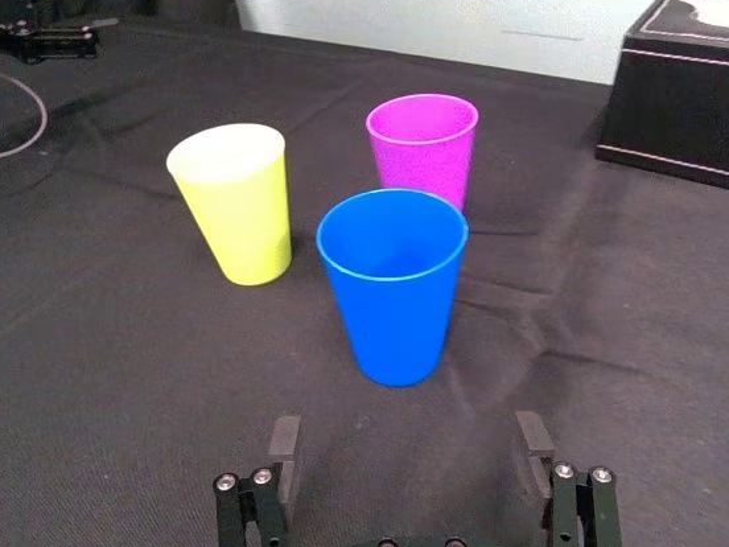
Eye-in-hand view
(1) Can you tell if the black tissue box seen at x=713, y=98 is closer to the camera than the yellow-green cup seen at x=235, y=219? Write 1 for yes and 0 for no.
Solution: 0
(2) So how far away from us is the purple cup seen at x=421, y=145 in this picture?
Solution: about 11 in
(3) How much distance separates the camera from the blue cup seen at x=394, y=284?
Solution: about 8 in
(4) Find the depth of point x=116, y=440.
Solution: about 10 in
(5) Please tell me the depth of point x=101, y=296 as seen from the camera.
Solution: about 13 in
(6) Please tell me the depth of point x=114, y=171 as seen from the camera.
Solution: about 18 in
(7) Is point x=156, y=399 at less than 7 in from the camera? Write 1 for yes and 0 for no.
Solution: 0
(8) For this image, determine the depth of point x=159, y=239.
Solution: about 15 in
